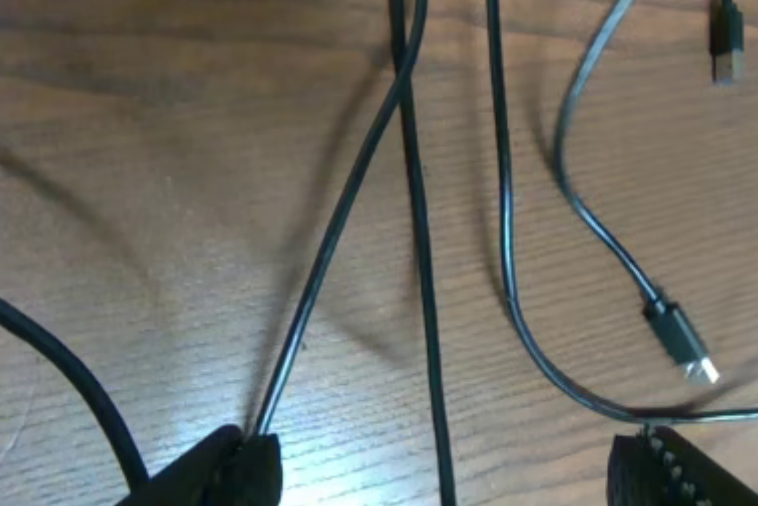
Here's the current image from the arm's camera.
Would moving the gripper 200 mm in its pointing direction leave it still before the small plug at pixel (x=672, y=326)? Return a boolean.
False
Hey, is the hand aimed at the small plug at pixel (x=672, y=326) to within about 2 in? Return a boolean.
False
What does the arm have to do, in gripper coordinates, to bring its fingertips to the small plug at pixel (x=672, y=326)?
Right 97 mm, down 88 mm, forward 165 mm
